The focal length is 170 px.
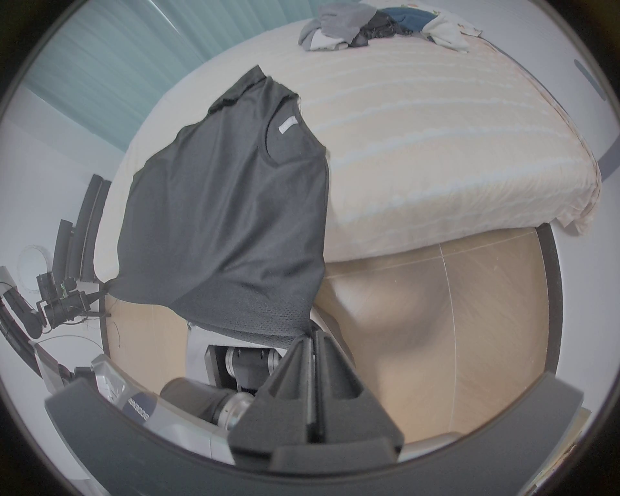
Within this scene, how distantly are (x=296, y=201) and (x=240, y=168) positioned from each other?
11.4cm

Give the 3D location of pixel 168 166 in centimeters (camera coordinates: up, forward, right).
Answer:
(19.4, 30.3, -33.8)

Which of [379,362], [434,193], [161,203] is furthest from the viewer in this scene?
[379,362]

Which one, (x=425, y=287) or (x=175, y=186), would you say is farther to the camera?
(x=425, y=287)

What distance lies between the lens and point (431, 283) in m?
0.493

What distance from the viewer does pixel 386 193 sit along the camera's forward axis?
18.4 centimetres

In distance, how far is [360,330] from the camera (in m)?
0.528

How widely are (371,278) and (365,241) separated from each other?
0.341 meters

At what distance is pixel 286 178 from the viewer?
7.97 inches

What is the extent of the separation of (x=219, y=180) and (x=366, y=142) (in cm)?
22.8

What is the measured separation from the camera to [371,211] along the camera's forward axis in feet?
0.644

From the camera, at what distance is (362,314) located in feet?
1.760

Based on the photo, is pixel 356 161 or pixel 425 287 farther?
pixel 425 287

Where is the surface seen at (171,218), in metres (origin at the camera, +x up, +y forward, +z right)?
(0.055, 0.257, -0.257)

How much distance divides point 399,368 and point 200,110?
1.050 metres

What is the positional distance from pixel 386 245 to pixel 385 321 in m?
0.361

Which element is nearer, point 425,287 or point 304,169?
point 304,169

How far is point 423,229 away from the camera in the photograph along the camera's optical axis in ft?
0.805

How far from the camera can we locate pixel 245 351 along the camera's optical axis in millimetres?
407

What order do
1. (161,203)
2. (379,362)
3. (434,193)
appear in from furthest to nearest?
(379,362) > (161,203) > (434,193)

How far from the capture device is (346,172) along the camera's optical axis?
19.2cm

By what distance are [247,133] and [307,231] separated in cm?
22.3

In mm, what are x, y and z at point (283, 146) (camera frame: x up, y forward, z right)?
(148, 221, -38)
